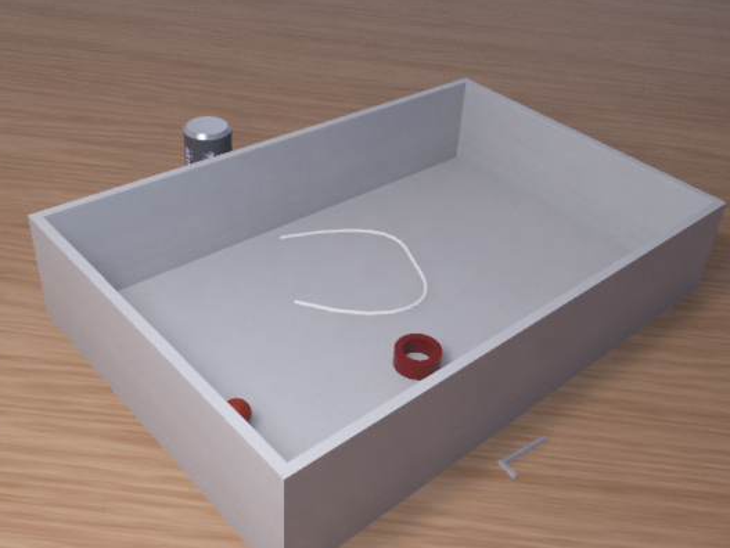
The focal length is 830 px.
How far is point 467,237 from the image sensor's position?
3.356ft

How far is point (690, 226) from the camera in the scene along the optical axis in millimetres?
854

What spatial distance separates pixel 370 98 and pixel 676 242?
633 mm

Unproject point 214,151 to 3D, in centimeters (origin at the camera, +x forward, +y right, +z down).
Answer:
(93.1, -16.7, -13.6)

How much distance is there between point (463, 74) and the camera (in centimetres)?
144.5

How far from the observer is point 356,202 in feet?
3.521

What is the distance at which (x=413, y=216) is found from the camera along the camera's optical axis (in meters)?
1.054

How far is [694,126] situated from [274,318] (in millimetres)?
831

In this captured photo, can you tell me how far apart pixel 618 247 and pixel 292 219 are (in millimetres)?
406

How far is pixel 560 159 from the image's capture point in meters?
1.042

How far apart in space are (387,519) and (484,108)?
2.018 ft

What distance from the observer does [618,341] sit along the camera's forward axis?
0.871 m

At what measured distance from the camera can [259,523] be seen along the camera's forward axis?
62.9 cm

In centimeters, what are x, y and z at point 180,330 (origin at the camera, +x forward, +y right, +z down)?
(85.8, -18.5, 5.6)

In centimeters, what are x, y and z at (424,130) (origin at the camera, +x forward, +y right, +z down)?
(111.1, 8.0, -19.3)

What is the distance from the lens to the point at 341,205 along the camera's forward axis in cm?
106.6
